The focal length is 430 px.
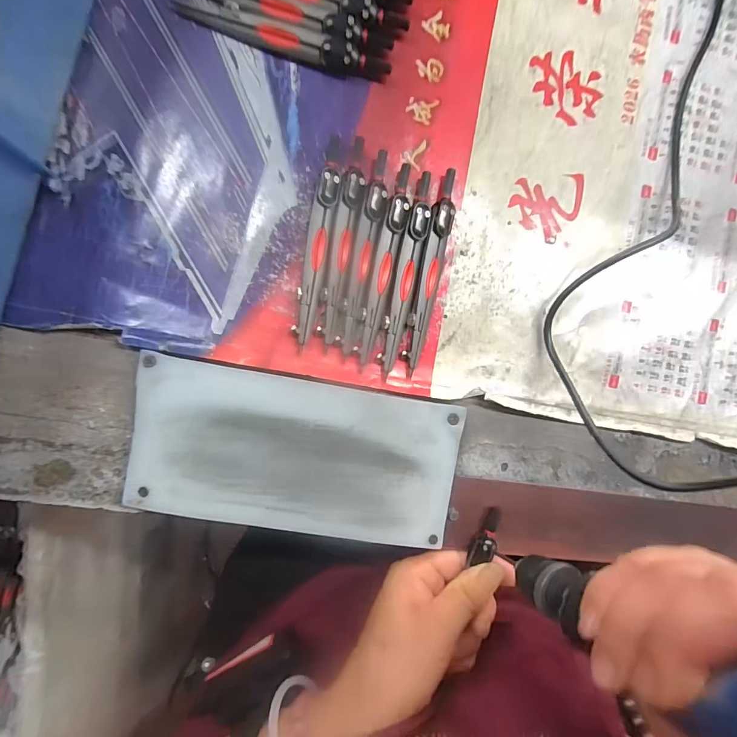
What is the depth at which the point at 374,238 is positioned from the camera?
0.894 feet

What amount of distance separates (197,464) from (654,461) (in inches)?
12.25

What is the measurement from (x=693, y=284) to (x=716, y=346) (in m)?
0.048

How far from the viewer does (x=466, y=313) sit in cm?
28.3

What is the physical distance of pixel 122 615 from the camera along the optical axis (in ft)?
1.864

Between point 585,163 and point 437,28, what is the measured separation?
0.132 meters

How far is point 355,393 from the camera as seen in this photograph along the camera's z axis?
0.894ft

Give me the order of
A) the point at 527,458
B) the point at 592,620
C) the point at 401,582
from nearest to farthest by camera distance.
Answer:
the point at 592,620 < the point at 401,582 < the point at 527,458

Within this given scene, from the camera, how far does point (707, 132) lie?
308mm

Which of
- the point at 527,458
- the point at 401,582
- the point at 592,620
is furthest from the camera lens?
the point at 527,458

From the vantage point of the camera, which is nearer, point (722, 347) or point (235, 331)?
point (235, 331)

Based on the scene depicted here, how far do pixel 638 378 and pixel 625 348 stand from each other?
0.023m

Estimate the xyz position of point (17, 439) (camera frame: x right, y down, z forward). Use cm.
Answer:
(-20.3, 4.2, 25.4)

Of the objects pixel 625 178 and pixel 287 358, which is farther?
pixel 625 178

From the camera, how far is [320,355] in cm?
27.1

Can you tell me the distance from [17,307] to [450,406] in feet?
0.854

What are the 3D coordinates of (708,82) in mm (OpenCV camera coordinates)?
(243, -204, 309)

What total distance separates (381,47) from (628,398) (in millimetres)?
282

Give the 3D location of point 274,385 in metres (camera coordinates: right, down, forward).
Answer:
(-0.058, 0.011, 0.267)

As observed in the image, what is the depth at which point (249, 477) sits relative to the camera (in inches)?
10.27

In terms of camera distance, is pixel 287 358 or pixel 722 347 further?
pixel 722 347

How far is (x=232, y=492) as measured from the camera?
25.9 cm

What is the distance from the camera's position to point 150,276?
0.864 feet
